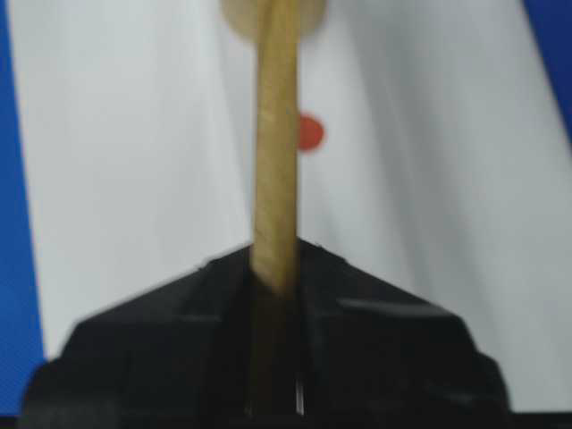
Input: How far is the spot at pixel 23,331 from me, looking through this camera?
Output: Approximately 23.9 centimetres.
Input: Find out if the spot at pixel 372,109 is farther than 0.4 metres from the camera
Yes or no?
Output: No.
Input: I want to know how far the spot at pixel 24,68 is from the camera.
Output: Approximately 26.1 centimetres.
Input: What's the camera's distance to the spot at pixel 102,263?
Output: Approximately 24.2 centimetres.
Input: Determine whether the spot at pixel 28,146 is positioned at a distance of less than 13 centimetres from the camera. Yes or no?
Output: No.
